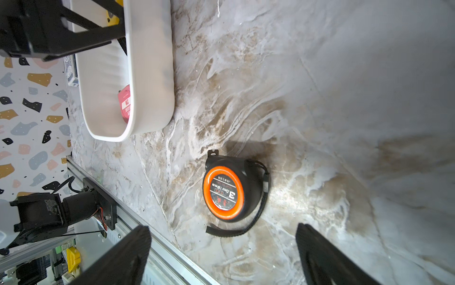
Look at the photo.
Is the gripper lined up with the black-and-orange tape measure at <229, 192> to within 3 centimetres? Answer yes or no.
yes
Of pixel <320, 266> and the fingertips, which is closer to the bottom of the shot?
pixel <320, 266>
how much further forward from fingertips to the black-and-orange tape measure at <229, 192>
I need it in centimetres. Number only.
4.5
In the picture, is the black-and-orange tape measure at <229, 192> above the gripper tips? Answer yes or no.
yes
